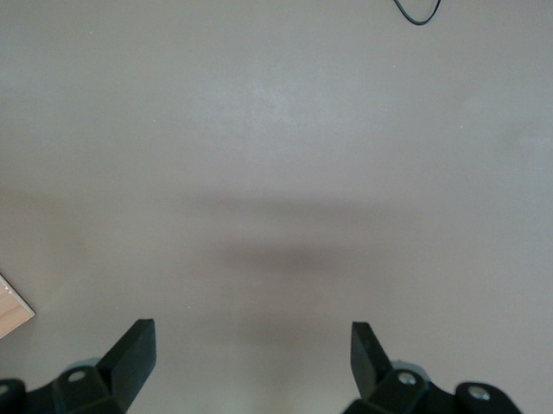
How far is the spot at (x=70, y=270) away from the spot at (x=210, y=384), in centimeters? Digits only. 32.1
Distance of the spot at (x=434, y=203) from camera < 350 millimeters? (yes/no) no
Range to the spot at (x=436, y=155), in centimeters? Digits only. 55.9
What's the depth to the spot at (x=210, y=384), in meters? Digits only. 0.633
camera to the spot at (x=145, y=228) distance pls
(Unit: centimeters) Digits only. 57.9
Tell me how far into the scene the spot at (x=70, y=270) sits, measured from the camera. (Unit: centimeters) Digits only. 59.5
